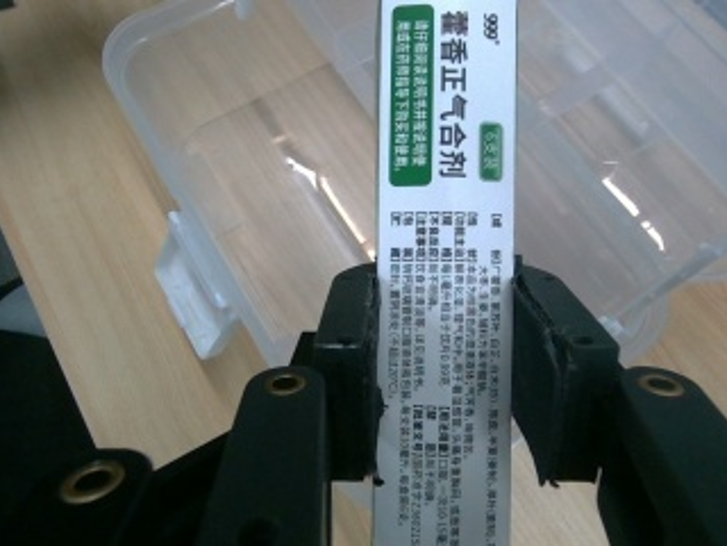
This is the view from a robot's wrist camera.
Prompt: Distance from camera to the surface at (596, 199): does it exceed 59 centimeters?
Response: Nope.

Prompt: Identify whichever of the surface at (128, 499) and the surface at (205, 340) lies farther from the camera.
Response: surface at (205, 340)

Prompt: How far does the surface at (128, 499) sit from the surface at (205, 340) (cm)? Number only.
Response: 23.6

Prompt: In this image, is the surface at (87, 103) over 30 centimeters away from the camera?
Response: Yep.

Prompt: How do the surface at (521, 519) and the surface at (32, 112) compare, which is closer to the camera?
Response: surface at (521, 519)

